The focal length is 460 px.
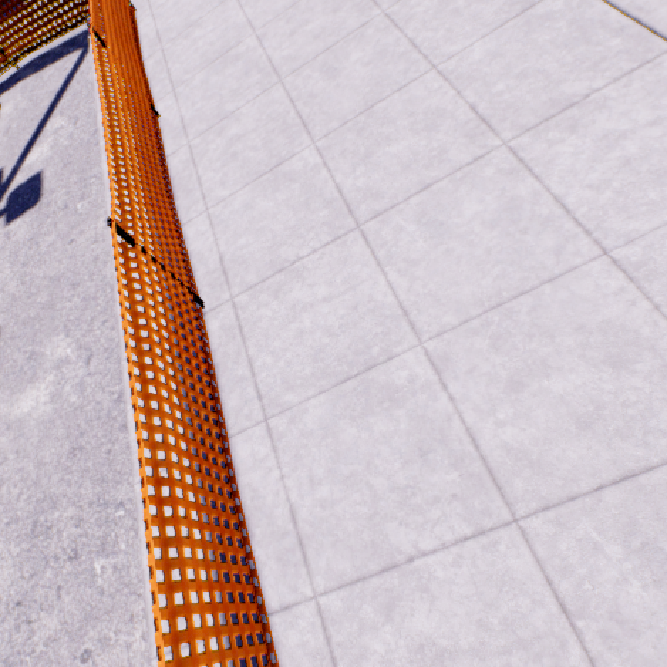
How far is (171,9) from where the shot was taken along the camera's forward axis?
734 centimetres

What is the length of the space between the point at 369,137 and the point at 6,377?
4687mm

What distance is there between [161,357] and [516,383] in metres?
2.24

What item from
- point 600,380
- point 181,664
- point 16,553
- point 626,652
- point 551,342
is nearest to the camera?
point 181,664

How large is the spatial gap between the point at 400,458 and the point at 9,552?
145 inches

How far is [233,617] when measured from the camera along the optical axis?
107 inches

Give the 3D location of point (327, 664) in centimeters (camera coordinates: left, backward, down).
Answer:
(3, -243, 189)

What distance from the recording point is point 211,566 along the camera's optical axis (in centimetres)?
230

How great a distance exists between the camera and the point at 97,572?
337 cm

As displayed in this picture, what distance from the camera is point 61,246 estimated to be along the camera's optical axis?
575 centimetres

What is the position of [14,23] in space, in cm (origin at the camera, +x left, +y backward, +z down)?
(604, -878, -579)

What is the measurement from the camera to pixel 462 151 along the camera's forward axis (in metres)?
3.87

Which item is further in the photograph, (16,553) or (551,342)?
(16,553)

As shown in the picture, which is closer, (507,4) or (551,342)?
(551,342)

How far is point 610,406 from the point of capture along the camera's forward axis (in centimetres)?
261

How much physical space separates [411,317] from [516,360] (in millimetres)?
761

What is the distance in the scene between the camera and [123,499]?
3608mm

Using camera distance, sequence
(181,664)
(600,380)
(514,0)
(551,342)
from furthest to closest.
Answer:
(514,0) → (551,342) → (600,380) → (181,664)

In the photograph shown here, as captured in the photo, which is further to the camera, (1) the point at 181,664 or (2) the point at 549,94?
(2) the point at 549,94

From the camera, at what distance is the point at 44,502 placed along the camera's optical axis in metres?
3.89

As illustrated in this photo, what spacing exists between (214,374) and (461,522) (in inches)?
85.6

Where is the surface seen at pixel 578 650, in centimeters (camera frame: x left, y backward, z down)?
(-117, -213, 153)

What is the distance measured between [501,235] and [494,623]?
2.46 m
